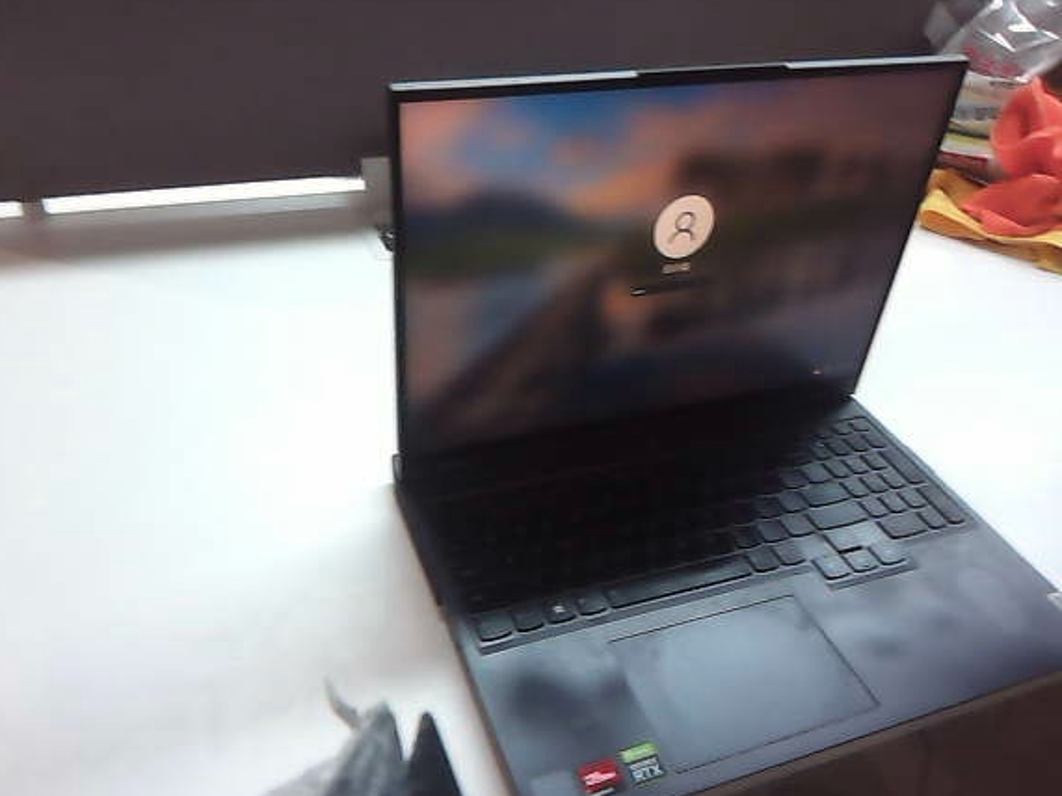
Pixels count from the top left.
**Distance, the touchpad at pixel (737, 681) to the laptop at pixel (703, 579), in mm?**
68

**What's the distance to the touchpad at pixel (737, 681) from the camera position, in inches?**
17.5

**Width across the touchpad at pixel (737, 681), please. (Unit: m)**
0.074

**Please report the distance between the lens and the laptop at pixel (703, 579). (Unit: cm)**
49.6

